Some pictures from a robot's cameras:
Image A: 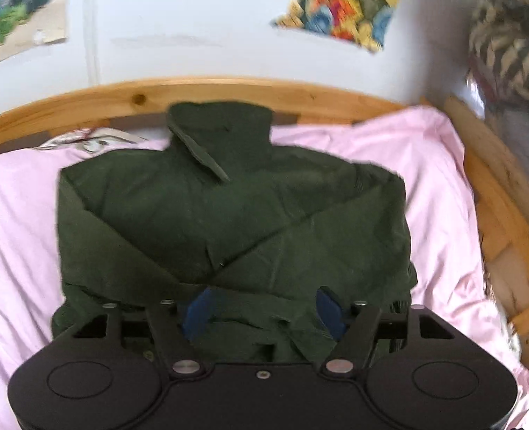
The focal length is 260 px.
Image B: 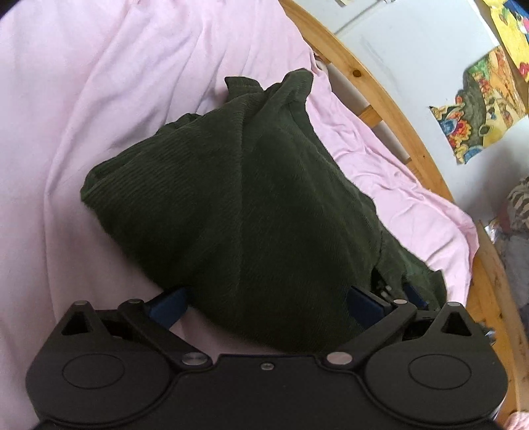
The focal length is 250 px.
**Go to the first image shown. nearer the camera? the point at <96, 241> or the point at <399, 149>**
The point at <96, 241>

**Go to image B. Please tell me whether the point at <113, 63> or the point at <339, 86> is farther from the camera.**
The point at <339, 86>

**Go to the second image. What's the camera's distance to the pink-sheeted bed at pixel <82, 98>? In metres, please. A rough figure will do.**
0.13 m

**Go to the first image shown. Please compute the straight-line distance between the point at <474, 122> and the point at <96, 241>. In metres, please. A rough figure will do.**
0.76 m

